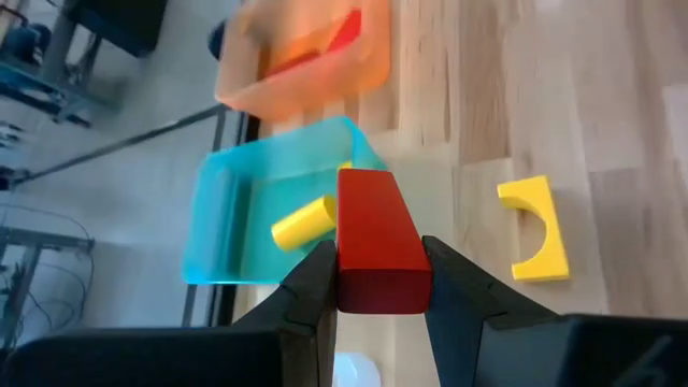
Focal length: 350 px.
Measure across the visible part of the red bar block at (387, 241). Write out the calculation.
True size ~ 2.4 cm
Edge pixels: (338, 241), (420, 241)
Size in pixels = 420 - 338 = 82 px
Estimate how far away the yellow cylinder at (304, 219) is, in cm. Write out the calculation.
True size ~ 2.9 cm
Edge pixels: (299, 209), (313, 238)
Size in pixels = sqrt((313 - 299)**2 + (238 - 209)**2) = 32 px
Depth = focal length * true size / size in pixels = 350 * 2.9 / 32 = 31.7 cm
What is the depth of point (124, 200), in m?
2.391
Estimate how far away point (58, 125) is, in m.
3.497
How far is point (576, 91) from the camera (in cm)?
23.8
